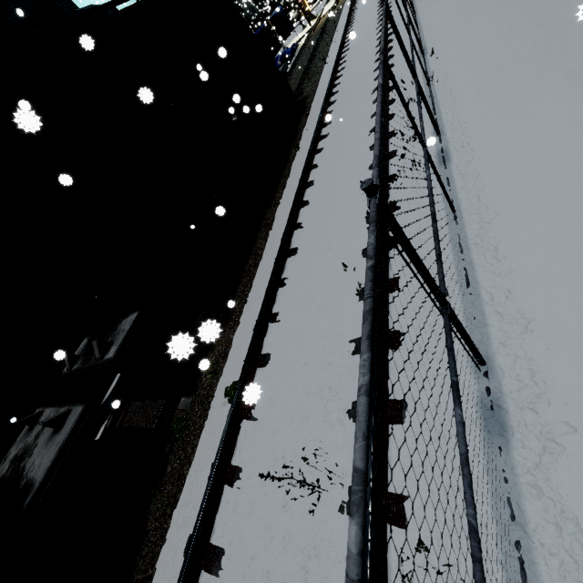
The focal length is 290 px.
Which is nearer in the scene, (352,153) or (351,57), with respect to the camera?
(352,153)

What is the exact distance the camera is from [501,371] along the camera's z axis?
2.45m

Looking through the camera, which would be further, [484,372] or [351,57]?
[351,57]

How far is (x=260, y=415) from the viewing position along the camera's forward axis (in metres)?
3.85

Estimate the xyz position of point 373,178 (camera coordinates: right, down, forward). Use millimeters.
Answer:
(429, -591, 1519)

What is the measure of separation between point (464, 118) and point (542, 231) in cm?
295

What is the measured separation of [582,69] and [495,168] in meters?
2.10

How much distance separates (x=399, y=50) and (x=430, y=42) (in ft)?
3.46

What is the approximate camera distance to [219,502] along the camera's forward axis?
346 centimetres

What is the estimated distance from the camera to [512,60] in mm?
5102

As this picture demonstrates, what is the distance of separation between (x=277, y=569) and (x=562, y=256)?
391cm

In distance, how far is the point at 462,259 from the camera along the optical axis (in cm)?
328

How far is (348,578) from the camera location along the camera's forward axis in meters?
0.65

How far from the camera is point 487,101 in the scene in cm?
472

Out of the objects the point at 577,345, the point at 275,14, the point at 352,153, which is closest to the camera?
the point at 577,345

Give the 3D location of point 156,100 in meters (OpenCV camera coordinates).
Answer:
(-2.93, -4.13, 6.30)

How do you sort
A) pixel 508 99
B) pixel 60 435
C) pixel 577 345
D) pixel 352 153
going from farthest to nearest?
pixel 352 153
pixel 508 99
pixel 60 435
pixel 577 345

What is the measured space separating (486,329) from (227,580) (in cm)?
353

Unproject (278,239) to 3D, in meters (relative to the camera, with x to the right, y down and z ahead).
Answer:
(-0.30, -1.19, 6.65)

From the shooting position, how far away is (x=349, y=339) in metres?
3.65

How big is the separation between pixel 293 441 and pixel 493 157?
4.48 meters

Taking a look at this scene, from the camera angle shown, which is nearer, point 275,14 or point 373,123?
point 373,123

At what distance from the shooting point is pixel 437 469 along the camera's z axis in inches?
90.4
